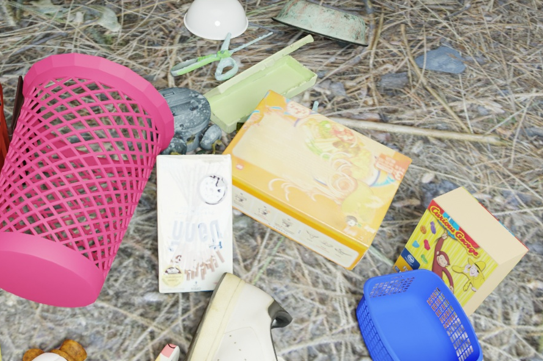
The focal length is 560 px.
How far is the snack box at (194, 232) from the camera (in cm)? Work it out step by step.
Edge pixels: (195, 154), (197, 291)
True size across the line of sight: about 15.1 cm
Size in the image = sqrt((197 - 195)^2 + (291 - 154)^2) = 137 px
Distance from the camera = focal length * true size / size in the image = 560 * 15.1 / 137 = 61.7 cm
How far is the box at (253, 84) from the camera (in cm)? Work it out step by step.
Edge pixels: (208, 100), (313, 39)
True size across the line of sight: about 17.9 cm
Size in the image = sqrt((313 - 208)^2 + (100 - 39)^2) = 121 px
Distance from the camera = focal length * true size / size in the image = 560 * 17.9 / 121 = 82.8 cm
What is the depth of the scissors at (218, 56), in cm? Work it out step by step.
Edge pixels: (170, 73), (272, 32)
True size across the line of sight: about 16.7 cm
Size in the image = sqrt((272 - 170)^2 + (73 - 32)^2) = 110 px
Distance from the camera = focal length * true size / size in the image = 560 * 16.7 / 110 = 85.0 cm
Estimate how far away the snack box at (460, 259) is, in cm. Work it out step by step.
Edge pixels: (467, 190), (395, 271)
True size across the line of sight: about 11.5 cm
Size in the image = sqrt((467 - 395)^2 + (271 - 190)^2) = 108 px
Distance from the camera = focal length * true size / size in the image = 560 * 11.5 / 108 = 59.6 cm
